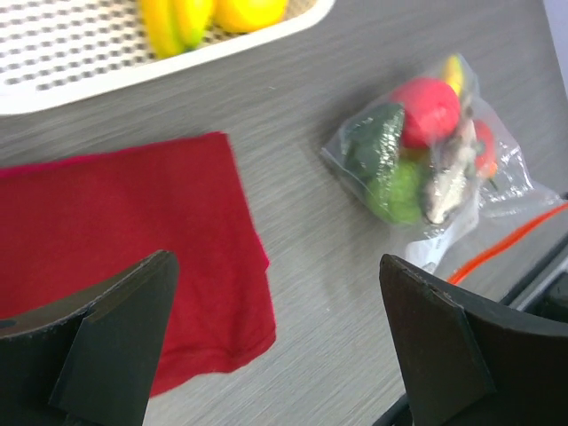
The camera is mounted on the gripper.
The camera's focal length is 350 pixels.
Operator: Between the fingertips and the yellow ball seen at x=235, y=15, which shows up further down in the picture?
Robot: The fingertips are further down in the picture.
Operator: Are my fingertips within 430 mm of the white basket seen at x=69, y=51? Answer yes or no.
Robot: yes
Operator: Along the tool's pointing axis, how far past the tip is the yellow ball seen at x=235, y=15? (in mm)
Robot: That'd be 256 mm.
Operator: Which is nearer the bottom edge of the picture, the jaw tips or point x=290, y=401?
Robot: Point x=290, y=401 is closer to the bottom edge than the jaw tips.
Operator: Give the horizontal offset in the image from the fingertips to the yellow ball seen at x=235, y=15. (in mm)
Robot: Maybe 39 mm left.
